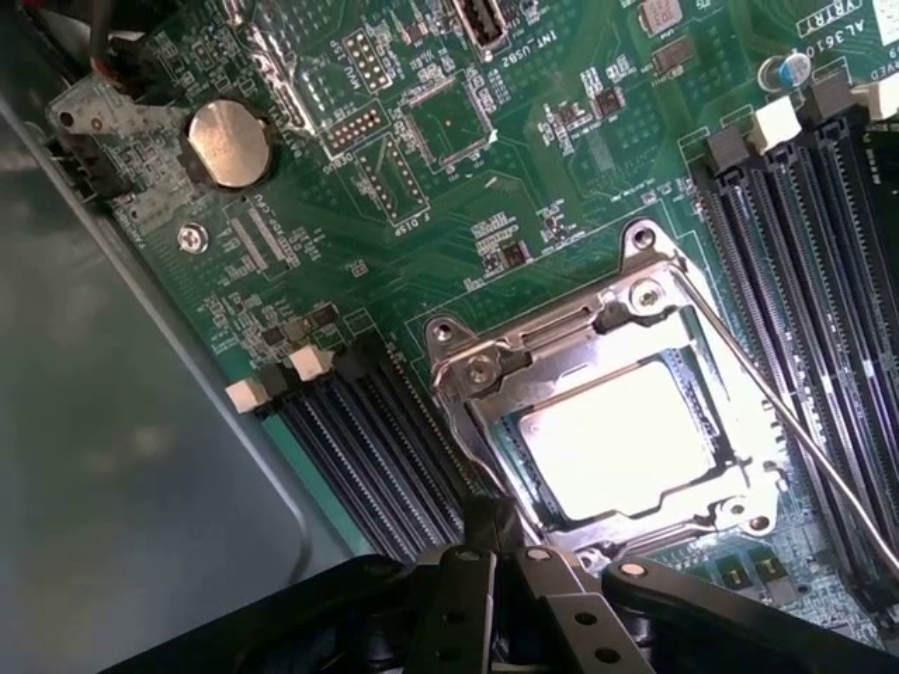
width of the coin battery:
1.8 cm
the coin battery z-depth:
13.1 cm
